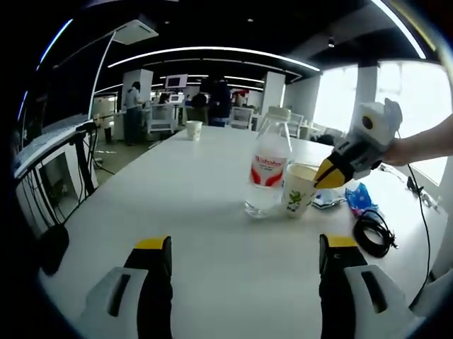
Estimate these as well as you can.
1. Tell me the coordinates of the white paper cup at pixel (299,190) in the camera's frame of reference, where the axes are x right, y down, z forward, in cm.
(9.5, 2.6, 22.4)
2. Find the bottle in the camera frame (x right, y down, z forward) and report its coordinates in cm.
(4.4, -3.0, 19.5)
